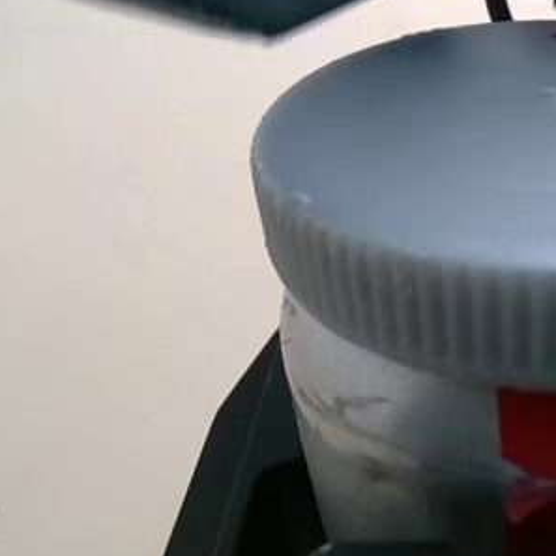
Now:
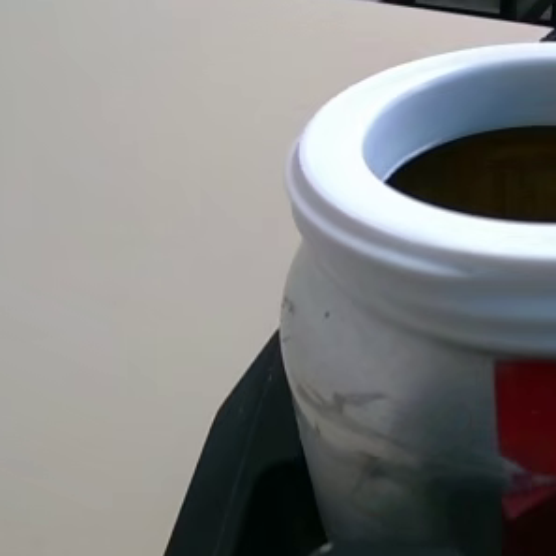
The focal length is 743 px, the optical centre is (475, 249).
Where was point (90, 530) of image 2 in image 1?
[91, 482]
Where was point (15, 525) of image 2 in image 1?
[18, 476]
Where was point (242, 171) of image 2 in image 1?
[236, 132]
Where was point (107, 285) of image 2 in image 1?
[103, 244]
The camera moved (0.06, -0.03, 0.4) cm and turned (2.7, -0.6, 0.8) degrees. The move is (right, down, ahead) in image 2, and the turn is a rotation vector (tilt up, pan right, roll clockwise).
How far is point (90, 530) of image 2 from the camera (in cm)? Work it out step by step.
In image 1: (91, 482)
Lens distortion: too large to triangulate
Depth by eye ≈ 21.9 cm
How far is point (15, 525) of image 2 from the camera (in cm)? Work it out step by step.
In image 1: (18, 476)
Lens distortion: too large to triangulate
Depth by eye ≈ 21.8 cm
